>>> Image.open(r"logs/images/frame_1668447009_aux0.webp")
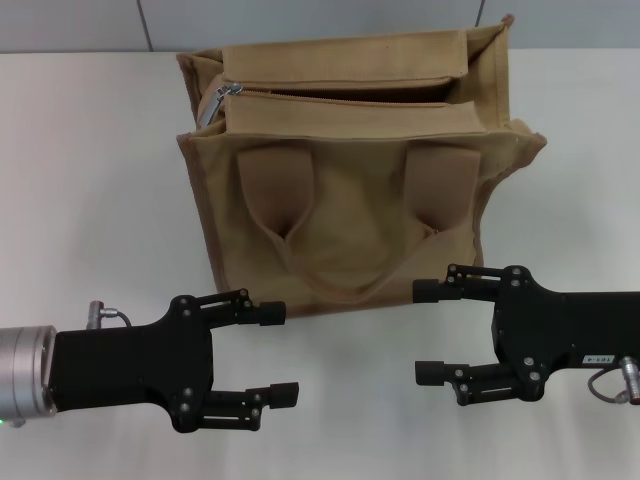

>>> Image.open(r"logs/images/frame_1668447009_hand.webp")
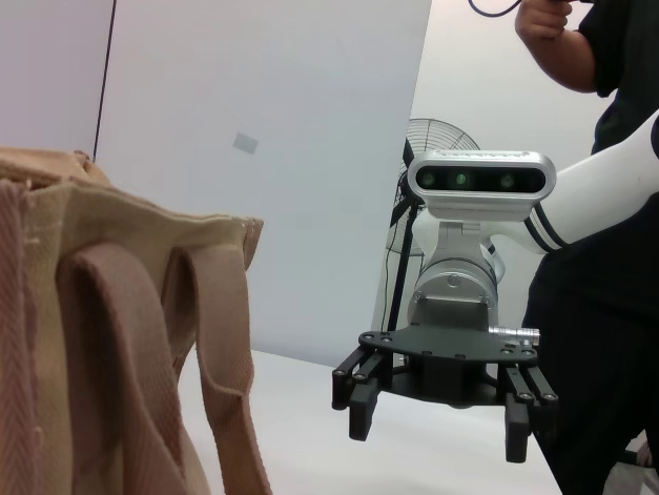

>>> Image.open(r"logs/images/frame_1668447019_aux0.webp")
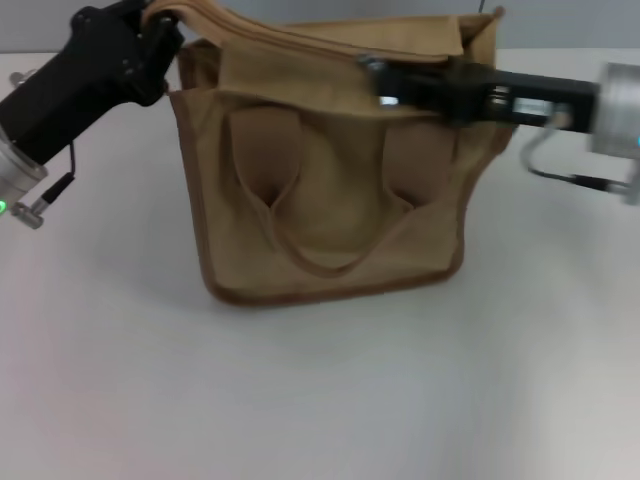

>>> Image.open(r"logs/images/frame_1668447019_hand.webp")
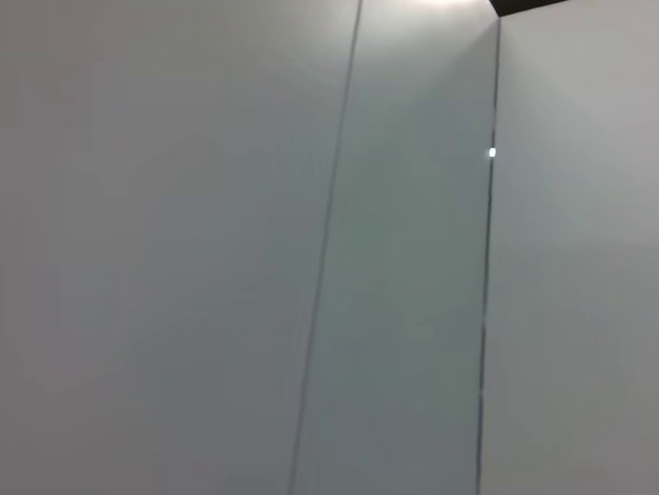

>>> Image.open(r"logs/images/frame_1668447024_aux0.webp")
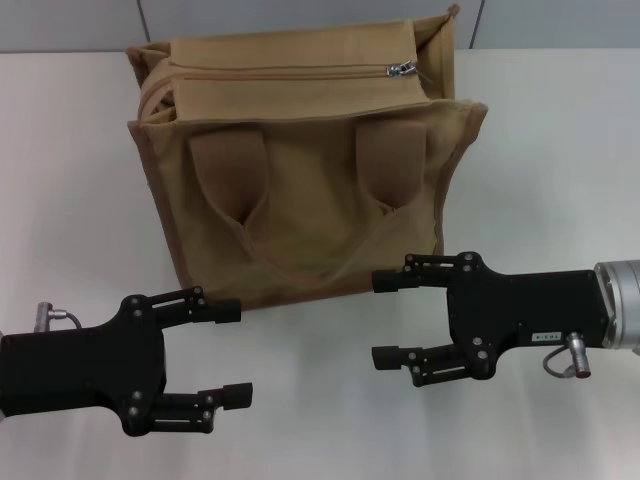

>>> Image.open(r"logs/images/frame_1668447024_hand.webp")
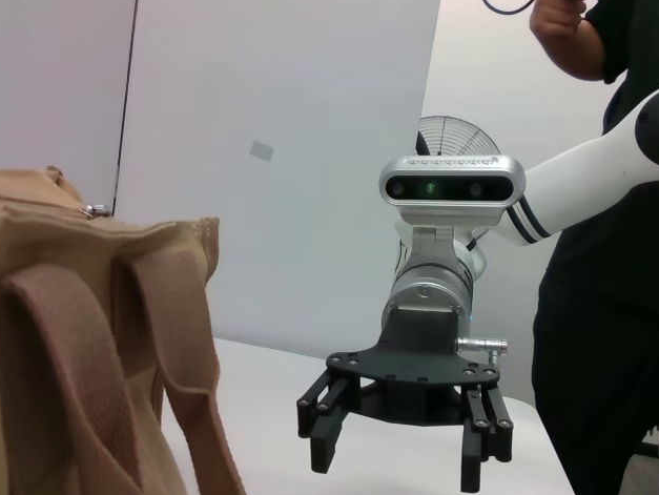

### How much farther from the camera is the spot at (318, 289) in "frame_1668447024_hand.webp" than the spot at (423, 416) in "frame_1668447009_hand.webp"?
16.4 cm.

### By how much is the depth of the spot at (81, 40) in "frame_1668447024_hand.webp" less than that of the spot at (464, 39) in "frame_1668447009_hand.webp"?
146.8 cm.

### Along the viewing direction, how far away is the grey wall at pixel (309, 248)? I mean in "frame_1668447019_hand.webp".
56.9 cm.

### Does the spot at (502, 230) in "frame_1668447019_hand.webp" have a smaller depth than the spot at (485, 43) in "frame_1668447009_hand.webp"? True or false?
True.

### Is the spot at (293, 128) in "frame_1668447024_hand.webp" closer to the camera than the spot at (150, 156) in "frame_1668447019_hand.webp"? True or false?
False.

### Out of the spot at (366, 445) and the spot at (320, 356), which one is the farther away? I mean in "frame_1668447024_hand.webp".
The spot at (320, 356).

